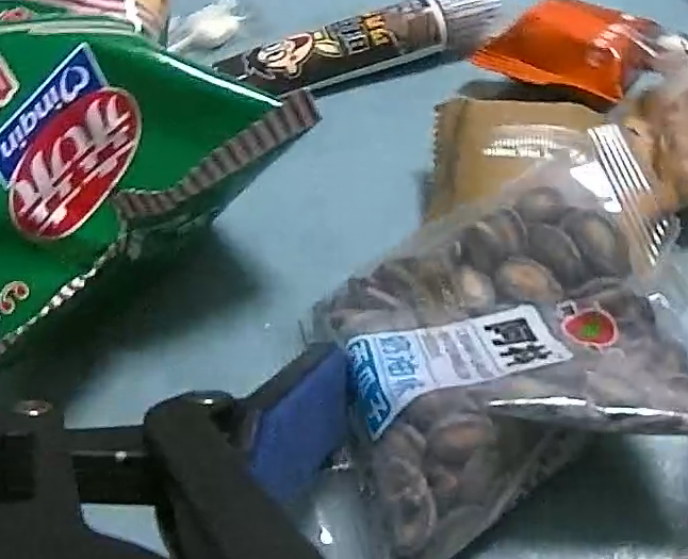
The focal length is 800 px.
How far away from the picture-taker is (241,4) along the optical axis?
0.35 metres

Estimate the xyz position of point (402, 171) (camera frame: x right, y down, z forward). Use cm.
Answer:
(1.9, -3.5, 25.8)

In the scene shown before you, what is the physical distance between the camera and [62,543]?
73mm

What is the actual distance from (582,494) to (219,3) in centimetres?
25.3

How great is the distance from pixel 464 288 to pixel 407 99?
14.9 centimetres

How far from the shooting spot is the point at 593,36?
0.26 metres

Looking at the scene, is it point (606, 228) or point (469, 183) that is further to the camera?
point (469, 183)

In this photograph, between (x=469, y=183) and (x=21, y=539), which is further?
(x=469, y=183)

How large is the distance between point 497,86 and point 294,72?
7.6 cm

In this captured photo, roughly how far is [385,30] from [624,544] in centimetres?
20.4

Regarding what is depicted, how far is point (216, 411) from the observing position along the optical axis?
4.32 inches

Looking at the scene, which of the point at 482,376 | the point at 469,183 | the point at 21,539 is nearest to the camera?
the point at 21,539

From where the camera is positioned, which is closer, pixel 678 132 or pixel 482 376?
pixel 482 376

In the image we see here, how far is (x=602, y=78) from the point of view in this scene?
0.26 meters

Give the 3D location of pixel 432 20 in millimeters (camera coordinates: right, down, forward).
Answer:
(32, -98, 288)

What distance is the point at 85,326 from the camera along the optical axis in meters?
0.23

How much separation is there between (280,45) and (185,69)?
0.10 metres

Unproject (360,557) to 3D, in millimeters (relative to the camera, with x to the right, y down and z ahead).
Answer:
(1, 57, 157)

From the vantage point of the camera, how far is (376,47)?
0.938ft

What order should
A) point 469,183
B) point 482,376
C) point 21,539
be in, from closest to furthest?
point 21,539 < point 482,376 < point 469,183

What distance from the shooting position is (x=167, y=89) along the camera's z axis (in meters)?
0.20

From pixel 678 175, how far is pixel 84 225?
0.16 m

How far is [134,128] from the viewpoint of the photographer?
19.8 centimetres
